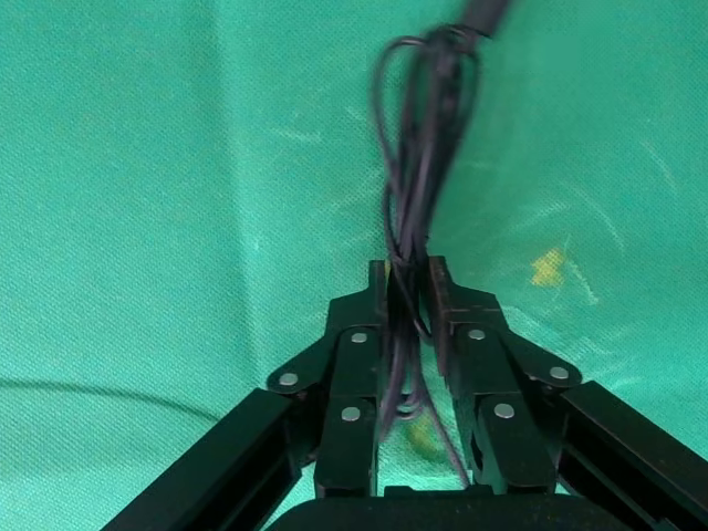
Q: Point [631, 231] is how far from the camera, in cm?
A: 18.0cm
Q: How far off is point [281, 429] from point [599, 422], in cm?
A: 5.8cm
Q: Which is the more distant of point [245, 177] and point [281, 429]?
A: point [245, 177]
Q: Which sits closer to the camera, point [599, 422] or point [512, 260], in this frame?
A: point [599, 422]
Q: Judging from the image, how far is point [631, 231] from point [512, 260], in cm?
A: 4.8cm
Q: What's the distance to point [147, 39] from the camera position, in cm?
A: 17.0cm
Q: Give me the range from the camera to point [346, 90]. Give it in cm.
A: 17.4cm
